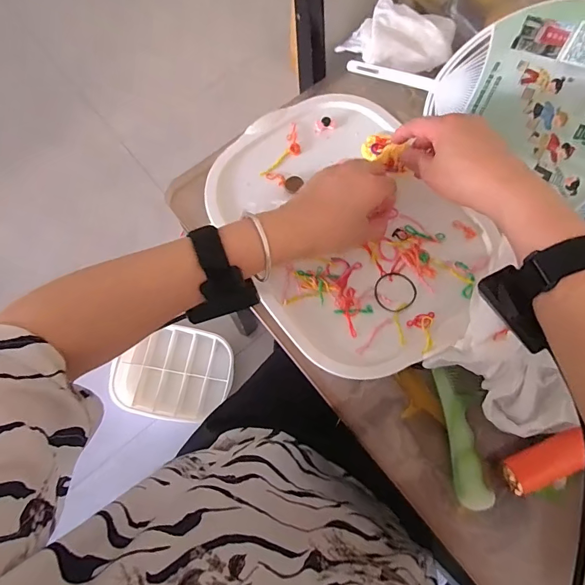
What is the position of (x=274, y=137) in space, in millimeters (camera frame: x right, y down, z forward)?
(-21, -178, 466)

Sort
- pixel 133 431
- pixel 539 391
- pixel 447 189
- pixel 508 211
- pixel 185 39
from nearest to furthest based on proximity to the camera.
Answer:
pixel 508 211 < pixel 447 189 < pixel 539 391 < pixel 133 431 < pixel 185 39

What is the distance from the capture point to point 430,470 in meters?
0.39

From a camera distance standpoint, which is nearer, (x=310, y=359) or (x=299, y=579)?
(x=299, y=579)

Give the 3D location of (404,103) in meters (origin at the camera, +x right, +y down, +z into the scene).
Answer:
(0.142, -0.238, 0.510)

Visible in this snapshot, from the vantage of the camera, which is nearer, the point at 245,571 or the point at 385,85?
the point at 245,571

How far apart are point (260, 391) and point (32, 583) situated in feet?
1.34

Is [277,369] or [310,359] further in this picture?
[277,369]

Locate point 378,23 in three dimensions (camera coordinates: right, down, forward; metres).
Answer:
(0.105, -0.325, 0.489)

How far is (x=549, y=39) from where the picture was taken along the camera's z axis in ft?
1.34

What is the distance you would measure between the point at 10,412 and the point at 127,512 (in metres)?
0.11

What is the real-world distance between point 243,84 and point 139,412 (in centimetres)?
127.0

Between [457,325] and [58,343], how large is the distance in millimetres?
343

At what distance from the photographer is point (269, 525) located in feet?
1.02

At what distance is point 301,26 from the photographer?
511 mm

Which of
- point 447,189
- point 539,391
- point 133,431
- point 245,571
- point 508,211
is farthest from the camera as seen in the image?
point 133,431

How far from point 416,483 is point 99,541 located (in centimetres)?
27.7

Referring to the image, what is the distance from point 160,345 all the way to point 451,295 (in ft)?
3.04

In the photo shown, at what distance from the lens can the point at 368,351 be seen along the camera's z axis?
399 millimetres

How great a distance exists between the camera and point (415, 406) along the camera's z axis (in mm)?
399

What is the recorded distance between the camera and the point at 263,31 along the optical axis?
59.91 inches

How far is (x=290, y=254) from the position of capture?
0.34 meters

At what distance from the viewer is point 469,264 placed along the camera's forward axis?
0.41 metres
